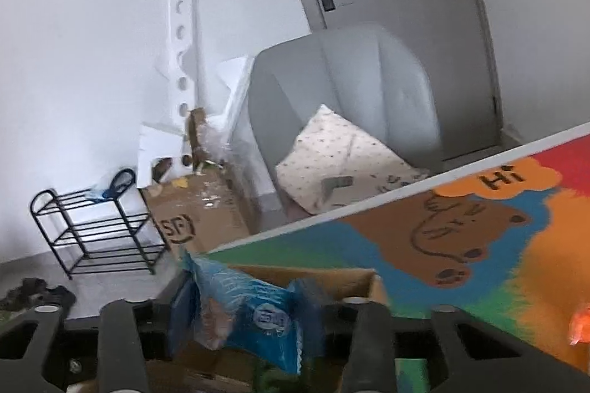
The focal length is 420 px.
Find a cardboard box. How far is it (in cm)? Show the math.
Position in the image: (200, 213)
Edges: (157, 227), (242, 194)
Span in the image = √((242 − 157)² + (227 − 194)²) = 91 px
Physical span ≈ 40.7 cm
Distance from the camera = focal length × physical span ÷ span in the image = 420 × 40.7 ÷ 91 = 187.8 cm
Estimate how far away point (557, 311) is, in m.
0.251
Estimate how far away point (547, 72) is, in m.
1.273
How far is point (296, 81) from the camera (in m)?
1.041
